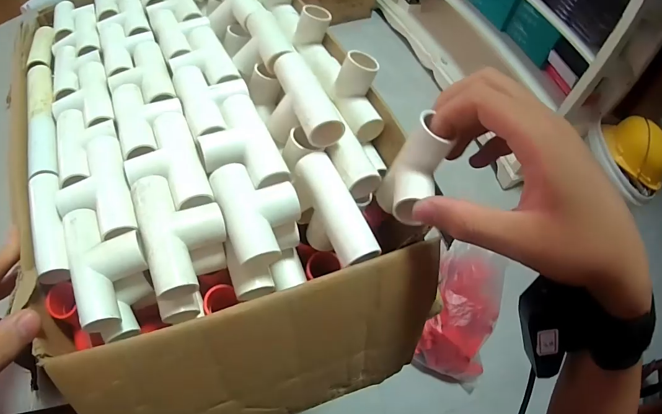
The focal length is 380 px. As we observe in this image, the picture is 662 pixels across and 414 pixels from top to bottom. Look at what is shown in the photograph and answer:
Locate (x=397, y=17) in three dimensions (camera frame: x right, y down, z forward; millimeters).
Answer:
(319, -804, 1482)

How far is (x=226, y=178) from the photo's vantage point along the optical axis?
213 millimetres

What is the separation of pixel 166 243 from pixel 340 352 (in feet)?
0.405

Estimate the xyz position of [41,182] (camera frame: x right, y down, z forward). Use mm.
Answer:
(-182, -21, 193)

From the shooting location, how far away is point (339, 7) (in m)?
1.367

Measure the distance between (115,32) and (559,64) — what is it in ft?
4.089

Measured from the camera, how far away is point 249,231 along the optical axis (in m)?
0.200

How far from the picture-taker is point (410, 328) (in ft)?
0.795

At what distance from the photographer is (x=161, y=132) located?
22.7cm

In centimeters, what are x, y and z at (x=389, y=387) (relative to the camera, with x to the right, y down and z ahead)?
(15.4, 41.1, 81.7)

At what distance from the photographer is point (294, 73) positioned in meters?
0.239

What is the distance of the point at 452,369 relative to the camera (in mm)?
854

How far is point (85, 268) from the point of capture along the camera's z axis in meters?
0.171

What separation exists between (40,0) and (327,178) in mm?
1301

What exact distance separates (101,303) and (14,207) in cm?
10.5

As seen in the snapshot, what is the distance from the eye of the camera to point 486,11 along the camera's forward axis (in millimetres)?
1184

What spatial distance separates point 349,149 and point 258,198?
68mm
